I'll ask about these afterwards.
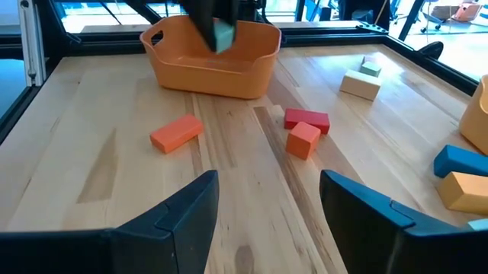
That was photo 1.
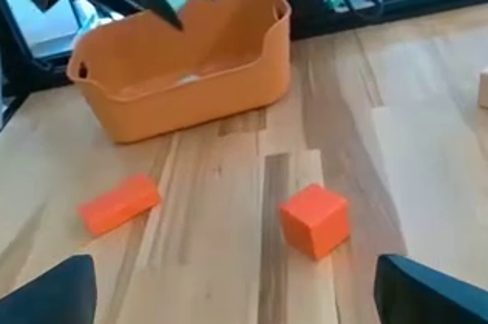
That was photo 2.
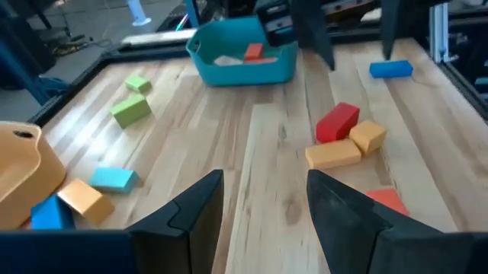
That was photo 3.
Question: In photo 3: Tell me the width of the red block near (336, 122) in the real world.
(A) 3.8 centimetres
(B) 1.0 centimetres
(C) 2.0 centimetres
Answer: A

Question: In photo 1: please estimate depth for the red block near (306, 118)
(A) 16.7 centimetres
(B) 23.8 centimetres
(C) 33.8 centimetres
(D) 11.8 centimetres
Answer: C

